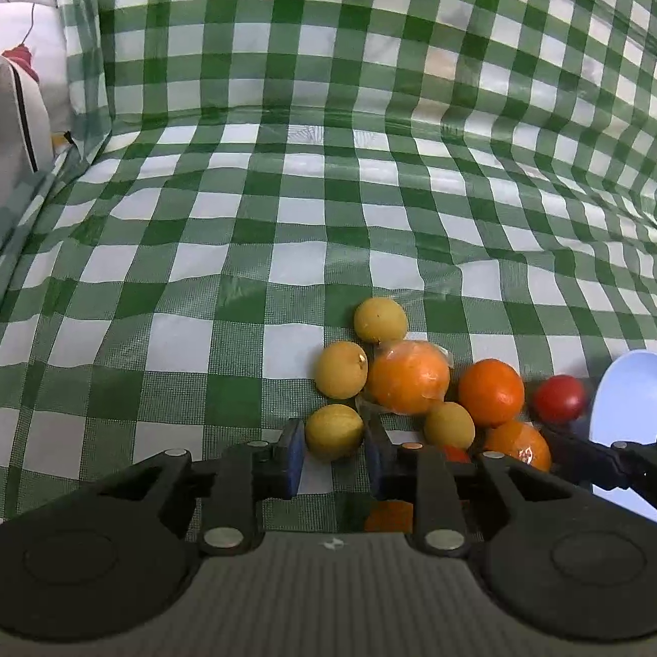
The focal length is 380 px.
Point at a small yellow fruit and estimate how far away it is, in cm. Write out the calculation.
Pixel: (334, 431)
Endpoints: (327, 405), (342, 457)
Apparent size = √((342 − 327)² + (457 − 405)²) = 54 px
Actual size ≈ 2.3 cm
Depth = focal length × actual size / apparent size = 380 × 2.3 / 54 = 16.2 cm
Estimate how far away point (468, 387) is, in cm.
18.4
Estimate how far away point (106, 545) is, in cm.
5.0
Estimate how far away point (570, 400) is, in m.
0.183
